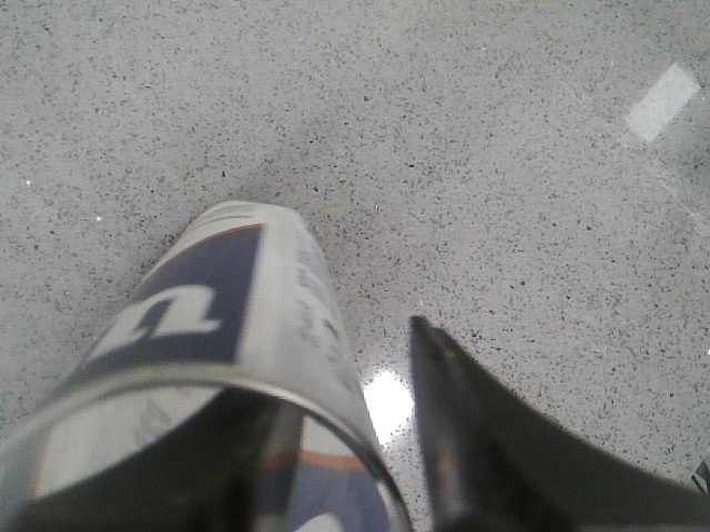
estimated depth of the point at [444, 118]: 34 centimetres
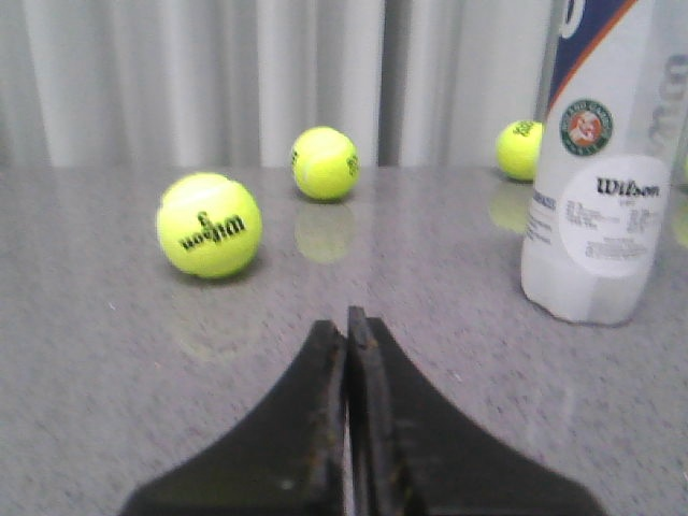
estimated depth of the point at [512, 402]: 25 centimetres
